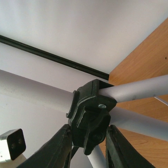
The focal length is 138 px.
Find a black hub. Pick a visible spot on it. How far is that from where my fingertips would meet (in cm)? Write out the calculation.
Where the fingertips would meet: at (89, 130), depth ~ 9.6 cm
Black hub: at (89, 111), depth ~ 9.9 cm
Ahead = object depth - fingertip depth = 9.9 - 9.6 = 0.3 cm
Right of the fingertips ~ 0.0 cm
Down from the fingertips ~ -1.2 cm
Total distance = sqrt(ahead**2 + right**2 + down**2) = sqrt(0.3**2 + 0.0**2 + (-1.2)**2) = 1.2 cm
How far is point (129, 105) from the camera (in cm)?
48.2
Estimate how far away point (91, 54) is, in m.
0.694
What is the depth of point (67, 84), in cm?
75.9
